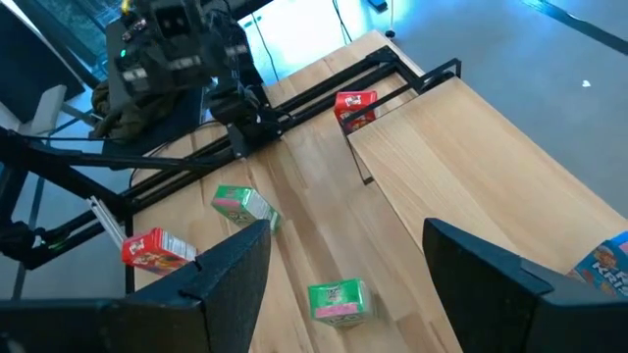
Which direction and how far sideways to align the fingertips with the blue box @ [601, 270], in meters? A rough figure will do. 0.21 meters right
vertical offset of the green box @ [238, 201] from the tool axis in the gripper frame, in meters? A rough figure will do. 0.17 meters down
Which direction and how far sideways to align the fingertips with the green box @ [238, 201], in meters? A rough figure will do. 0.15 meters left
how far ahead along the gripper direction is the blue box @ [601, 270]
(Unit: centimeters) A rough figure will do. Roughly 11 centimeters
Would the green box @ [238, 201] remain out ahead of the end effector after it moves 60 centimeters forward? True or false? False
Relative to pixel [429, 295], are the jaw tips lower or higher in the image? Higher
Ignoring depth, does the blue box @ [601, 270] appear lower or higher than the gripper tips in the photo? Lower
